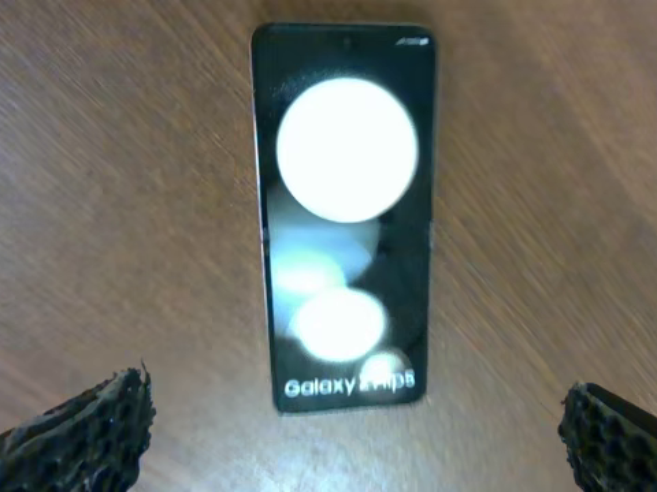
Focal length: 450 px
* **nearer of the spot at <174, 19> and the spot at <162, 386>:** spot at <174, 19>
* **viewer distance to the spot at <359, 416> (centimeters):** 21.6
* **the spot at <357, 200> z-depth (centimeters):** 18.5
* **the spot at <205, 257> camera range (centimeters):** 19.4
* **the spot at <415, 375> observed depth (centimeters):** 20.7
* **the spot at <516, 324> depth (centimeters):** 21.2
